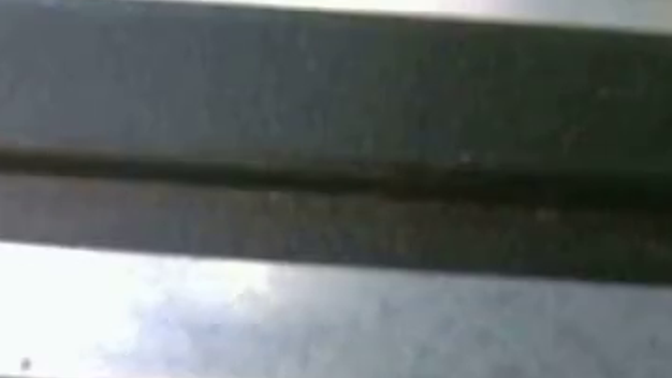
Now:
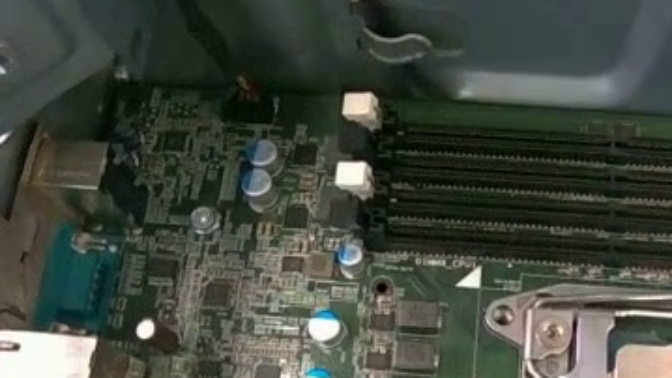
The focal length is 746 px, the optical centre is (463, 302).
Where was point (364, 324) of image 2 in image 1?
out of view
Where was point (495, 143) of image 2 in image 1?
out of view
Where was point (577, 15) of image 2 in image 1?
hidden
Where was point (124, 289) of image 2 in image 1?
out of view
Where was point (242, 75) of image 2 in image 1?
out of view
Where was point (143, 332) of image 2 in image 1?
out of view
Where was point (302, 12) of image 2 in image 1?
out of view
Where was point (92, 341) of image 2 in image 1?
out of view
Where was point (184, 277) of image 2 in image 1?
out of view
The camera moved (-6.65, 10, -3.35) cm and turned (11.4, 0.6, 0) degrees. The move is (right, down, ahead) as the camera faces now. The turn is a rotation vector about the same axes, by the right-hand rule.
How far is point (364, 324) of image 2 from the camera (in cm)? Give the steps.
In image 1: out of view, so can't triangulate
Depth by eye ~ 19.3 cm
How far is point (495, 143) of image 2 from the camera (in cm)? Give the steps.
In image 1: out of view, so can't triangulate
Depth by eye ~ 20.3 cm
